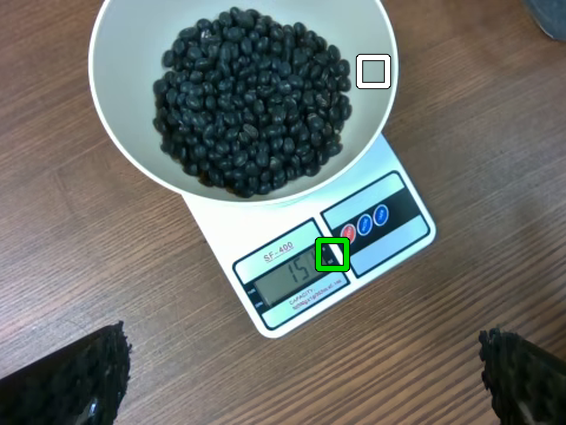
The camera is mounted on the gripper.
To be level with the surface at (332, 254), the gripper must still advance 16.6cm.
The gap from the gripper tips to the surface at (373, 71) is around 19.4cm.
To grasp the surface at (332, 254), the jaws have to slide right.
